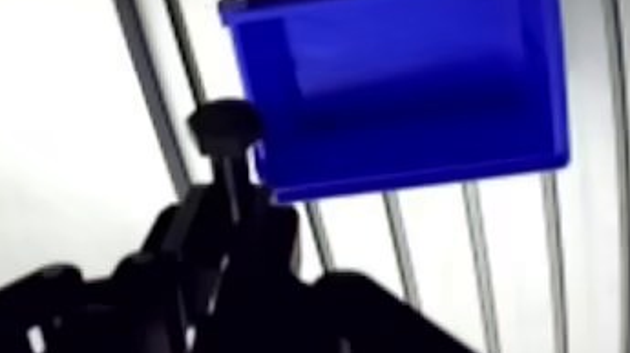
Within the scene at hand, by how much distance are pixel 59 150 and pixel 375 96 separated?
205 mm

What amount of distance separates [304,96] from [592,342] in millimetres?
275

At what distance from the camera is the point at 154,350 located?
0.402 ft

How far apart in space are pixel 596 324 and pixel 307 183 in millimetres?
252

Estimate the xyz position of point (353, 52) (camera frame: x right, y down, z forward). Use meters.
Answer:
(0.022, -0.071, 0.395)

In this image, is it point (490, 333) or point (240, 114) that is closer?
point (240, 114)

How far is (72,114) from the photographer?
420 millimetres

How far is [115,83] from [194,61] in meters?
0.050

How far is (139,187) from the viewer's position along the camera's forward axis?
0.438m

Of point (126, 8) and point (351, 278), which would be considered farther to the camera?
point (126, 8)

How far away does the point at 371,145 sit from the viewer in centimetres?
38.1

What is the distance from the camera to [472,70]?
1.283ft

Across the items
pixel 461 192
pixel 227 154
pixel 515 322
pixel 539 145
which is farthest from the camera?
pixel 515 322

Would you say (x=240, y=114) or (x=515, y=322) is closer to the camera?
(x=240, y=114)

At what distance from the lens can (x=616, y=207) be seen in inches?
16.65

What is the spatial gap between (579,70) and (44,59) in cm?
32.3

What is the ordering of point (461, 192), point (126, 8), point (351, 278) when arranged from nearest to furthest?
point (351, 278), point (126, 8), point (461, 192)

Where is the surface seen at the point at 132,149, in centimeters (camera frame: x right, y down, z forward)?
(-11.4, -1.6, 42.7)

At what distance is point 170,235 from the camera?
0.153m

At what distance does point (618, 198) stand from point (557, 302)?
92 millimetres

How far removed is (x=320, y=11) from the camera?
1.266 ft

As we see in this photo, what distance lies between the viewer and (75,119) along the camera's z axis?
42.2 cm

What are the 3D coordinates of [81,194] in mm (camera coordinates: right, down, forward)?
(-155, 13, 445)
